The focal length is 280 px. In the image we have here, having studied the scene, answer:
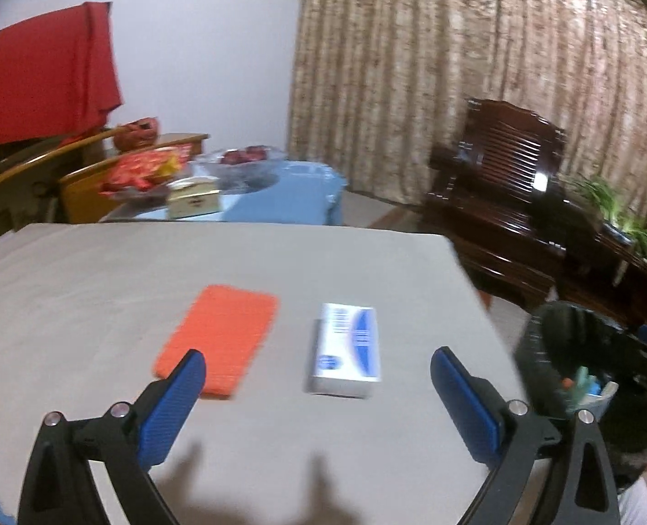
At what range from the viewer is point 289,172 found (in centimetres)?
89.2

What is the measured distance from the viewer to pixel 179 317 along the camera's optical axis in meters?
0.31

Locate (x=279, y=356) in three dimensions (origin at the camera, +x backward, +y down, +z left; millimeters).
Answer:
(-284, 100, 47)

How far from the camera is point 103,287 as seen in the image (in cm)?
33.9

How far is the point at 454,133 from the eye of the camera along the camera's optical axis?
1.69m

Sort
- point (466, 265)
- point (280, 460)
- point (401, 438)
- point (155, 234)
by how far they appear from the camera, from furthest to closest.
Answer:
point (466, 265) → point (155, 234) → point (401, 438) → point (280, 460)

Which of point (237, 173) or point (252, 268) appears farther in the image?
point (237, 173)

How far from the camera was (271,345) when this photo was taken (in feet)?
0.97

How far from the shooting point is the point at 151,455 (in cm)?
5.4

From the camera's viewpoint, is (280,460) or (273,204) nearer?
(280,460)

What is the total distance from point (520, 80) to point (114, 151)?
2462 millimetres

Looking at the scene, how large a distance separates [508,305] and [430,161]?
0.80 metres

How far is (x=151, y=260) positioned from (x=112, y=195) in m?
0.25

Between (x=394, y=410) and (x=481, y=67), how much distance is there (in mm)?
2096

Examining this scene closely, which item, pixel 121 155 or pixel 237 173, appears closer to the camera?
pixel 237 173

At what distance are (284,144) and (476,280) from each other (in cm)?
204.4

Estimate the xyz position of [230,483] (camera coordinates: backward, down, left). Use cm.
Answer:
(-16.2, 17.6, 7.3)

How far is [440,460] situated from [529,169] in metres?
1.81

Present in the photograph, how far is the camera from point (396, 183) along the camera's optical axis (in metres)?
2.15

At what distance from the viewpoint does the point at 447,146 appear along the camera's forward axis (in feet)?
3.80

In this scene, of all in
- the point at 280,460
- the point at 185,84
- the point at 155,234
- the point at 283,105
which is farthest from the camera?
the point at 283,105

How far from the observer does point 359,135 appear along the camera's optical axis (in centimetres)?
211.2

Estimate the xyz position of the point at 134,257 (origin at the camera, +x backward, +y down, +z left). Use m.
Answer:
(-0.416, -0.011, 0.335)
